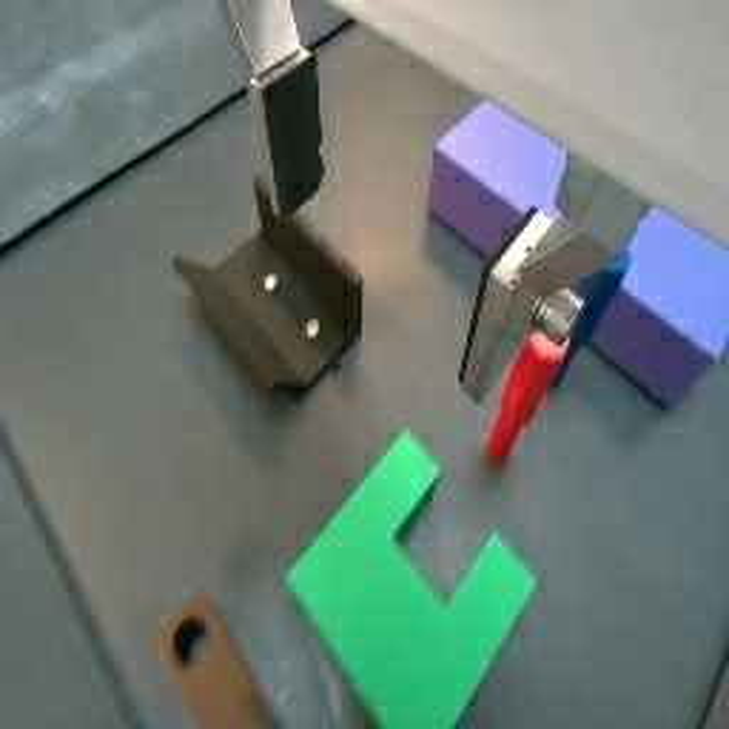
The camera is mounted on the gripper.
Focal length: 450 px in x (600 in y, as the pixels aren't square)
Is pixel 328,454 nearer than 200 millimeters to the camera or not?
no
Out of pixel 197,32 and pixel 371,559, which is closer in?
pixel 371,559
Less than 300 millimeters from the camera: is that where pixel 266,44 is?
yes
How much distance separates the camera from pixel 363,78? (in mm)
508 millimeters
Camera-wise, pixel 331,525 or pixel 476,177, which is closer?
pixel 331,525
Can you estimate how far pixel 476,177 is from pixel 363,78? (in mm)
223 millimeters
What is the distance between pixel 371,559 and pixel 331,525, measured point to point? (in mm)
27 millimeters
